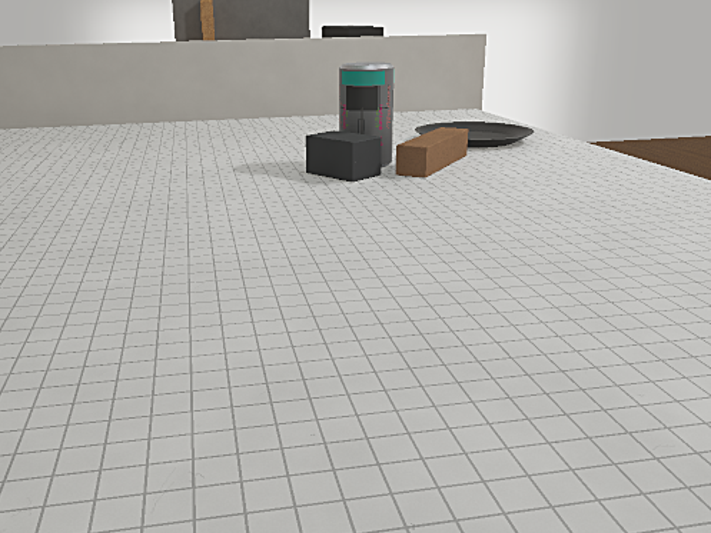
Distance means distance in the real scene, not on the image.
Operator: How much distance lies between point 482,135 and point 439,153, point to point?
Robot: 25.2cm
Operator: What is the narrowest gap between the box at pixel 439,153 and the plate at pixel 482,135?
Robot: 3.1cm
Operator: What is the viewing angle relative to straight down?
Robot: 70°
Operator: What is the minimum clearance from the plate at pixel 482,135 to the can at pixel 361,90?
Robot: 11.2cm
